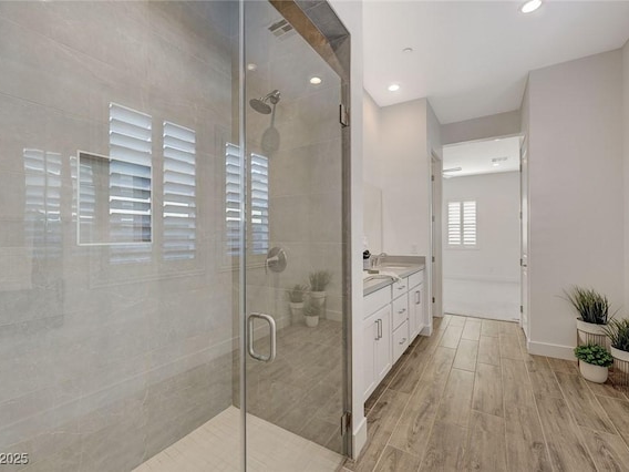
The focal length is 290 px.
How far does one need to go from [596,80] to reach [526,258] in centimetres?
186

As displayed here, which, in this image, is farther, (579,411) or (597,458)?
(579,411)

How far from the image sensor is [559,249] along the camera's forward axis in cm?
289

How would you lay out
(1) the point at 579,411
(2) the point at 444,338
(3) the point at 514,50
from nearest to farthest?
(1) the point at 579,411
(3) the point at 514,50
(2) the point at 444,338

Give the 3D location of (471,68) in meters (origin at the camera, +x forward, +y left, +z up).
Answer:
(2.93, -1.62, 1.73)

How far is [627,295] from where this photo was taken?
2.56m

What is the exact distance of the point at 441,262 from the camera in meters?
4.27

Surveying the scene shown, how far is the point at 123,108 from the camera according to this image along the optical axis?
1.44 m

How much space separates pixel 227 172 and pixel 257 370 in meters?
1.20

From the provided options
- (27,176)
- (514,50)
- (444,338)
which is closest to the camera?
(27,176)

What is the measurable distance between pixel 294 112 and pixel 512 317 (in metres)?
4.52

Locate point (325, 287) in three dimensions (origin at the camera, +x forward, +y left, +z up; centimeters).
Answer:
(154, -6, -28)

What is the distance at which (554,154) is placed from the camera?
2905 mm

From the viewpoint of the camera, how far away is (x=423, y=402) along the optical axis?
214 cm

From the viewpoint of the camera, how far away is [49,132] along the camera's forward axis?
1203mm

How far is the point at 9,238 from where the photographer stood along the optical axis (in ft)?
3.60

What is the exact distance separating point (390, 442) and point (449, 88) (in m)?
3.54

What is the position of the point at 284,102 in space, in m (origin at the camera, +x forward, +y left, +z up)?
(1.44, 0.15, 0.67)

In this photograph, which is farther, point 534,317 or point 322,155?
point 534,317

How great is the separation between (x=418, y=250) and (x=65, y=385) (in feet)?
11.0

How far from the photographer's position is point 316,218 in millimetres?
1510

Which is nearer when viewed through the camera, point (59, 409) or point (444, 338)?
point (59, 409)

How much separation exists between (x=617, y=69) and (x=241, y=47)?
11.3 feet
